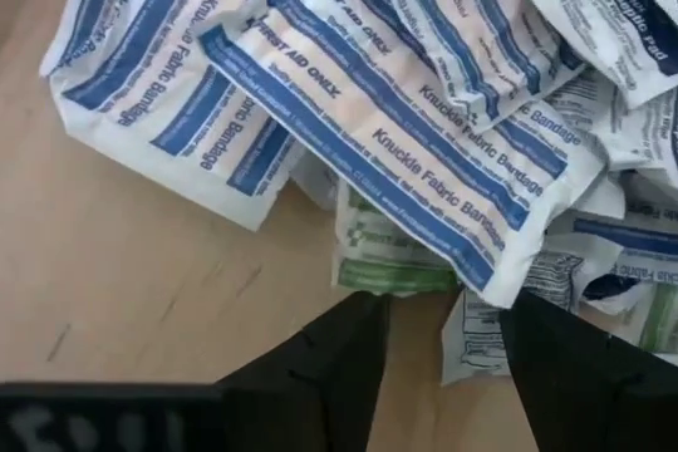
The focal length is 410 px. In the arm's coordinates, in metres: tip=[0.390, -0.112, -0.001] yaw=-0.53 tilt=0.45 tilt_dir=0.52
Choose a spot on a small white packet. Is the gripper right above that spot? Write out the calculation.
Small white packet: pixel (478, 339)
Where the gripper would land: (437, 301)
Offset right in the image ≈ 0.009 m
Offset up in the image ≈ -0.009 m
Image right, in the arm's axes = (cos(yaw), sin(yaw)) = (cos(-0.53), sin(-0.53)) = (0.863, -0.506)
Image up, in the arm's axes = (-sin(yaw), cos(yaw)) = (0.506, 0.863)
Move = offset right · image right + offset up · image up = 0.009 · (0.863, -0.506) + (-0.009) · (0.506, 0.863) = (0.003, -0.012) m
Goal = tip + move = (0.390, -0.112) + (0.003, -0.012) = (0.393, -0.124) m
Length of the move = √(0.003² + (-0.012)²) = 0.012 m
Lined up (within 0.02 m)? 0.012 < 0.02, so yes
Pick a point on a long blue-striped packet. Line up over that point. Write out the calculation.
Long blue-striped packet: pixel (497, 283)
Where the gripper would land: (437, 301)
Offset right in the image ≈ 0.004 m
Offset up in the image ≈ 0.007 m
Image right, in the arm's axes = (cos(yaw), sin(yaw)) = (cos(-0.53), sin(-0.53)) = (0.863, -0.506)
Image up, in the arm's axes = (-sin(yaw), cos(yaw)) = (0.506, 0.863)
Move = offset right · image right + offset up · image up = 0.004 · (0.863, -0.506) + 0.007 · (0.506, 0.863) = (0.007, 0.004) m
Goal = tip + move = (0.390, -0.112) + (0.007, 0.004) = (0.397, -0.108) m
Length of the move = √(0.007² + 0.004²) = 0.008 m
Already lined up (within 0.02 m)? 0.008 < 0.02, so yes
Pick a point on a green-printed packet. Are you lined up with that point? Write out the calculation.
Green-printed packet: pixel (391, 274)
Where the gripper would land: (437, 301)
Offset right in the image ≈ -0.017 m
Offset up in the image ≈ 0.009 m
Image right, in the arm's axes = (cos(yaw), sin(yaw)) = (cos(-0.53), sin(-0.53)) = (0.863, -0.506)
Image up, in the arm's axes = (-sin(yaw), cos(yaw)) = (0.506, 0.863)
Move = offset right · image right + offset up · image up = -0.017 · (0.863, -0.506) + 0.009 · (0.506, 0.863) = (-0.010, 0.016) m
Goal = tip + move = (0.390, -0.112) + (-0.010, 0.016) = (0.380, -0.096) m
Length of the move = √((-0.010)² + 0.016²) = 0.019 m
Lined up (within 0.02 m)? 0.019 < 0.02, so yes
